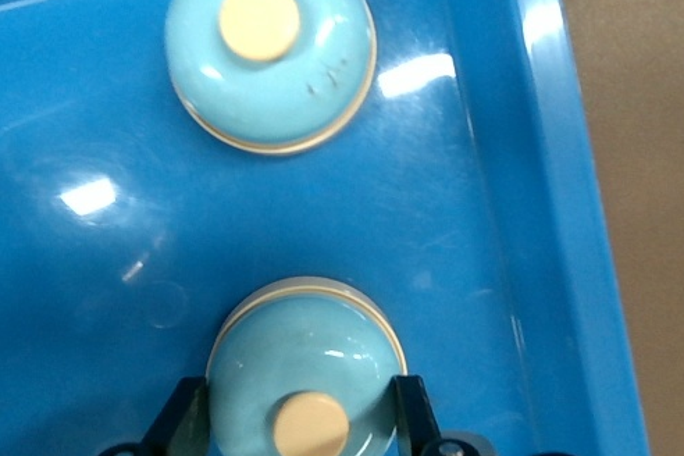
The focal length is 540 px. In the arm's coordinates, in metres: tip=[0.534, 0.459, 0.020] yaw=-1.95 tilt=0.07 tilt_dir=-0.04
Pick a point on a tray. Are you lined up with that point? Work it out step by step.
Tray: at (77, 237)
Spot straight below the gripper: (300, 401)
Error right in the image ~ -0.075 m
Error up in the image ~ 0.049 m
Image right, in the arm's axes = (cos(yaw), sin(yaw)) = (cos(-1.95), sin(-1.95)) = (-0.370, -0.929)
Image up, in the arm's axes = (-sin(yaw), cos(yaw)) = (0.929, -0.370)
Move = error right * image right + error up * image up = -0.075 * (-0.370, -0.929) + 0.049 * (0.929, -0.370) = (0.073, 0.052) m
New position = tip + move = (0.534, 0.459) + (0.073, 0.052) = (0.607, 0.511) m
Length of the move = sqrt(0.073**2 + 0.052**2) = 0.090 m
Lined up (within 0.02 m)? 0.090 >= 0.02, so no
